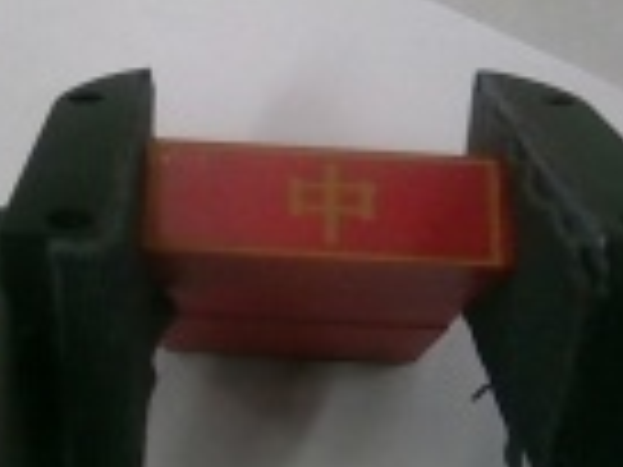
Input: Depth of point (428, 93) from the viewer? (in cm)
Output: 14.1cm
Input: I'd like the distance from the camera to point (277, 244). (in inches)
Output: 3.2in
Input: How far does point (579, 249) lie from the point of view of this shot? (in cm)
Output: 8.0cm
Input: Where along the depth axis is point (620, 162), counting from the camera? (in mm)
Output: 88mm
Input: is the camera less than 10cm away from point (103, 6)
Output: no
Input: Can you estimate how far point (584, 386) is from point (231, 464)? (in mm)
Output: 55mm
